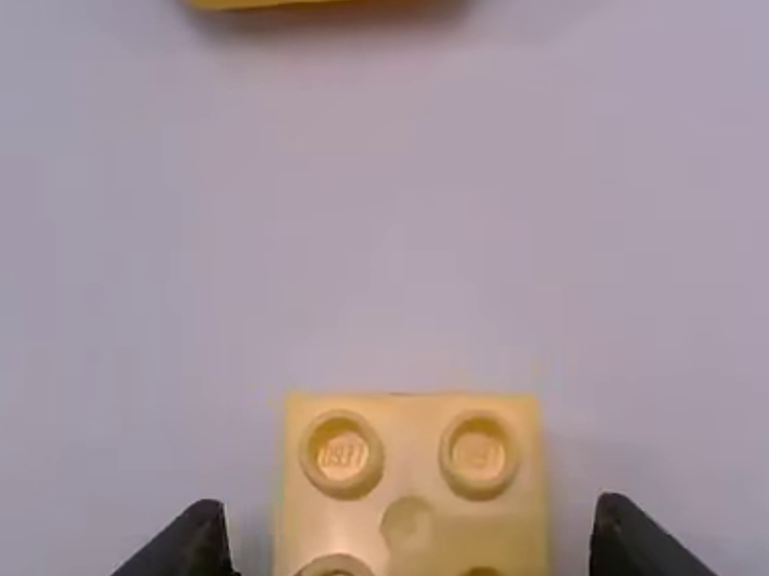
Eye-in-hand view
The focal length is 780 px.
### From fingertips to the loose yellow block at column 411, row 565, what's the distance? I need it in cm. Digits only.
1.1

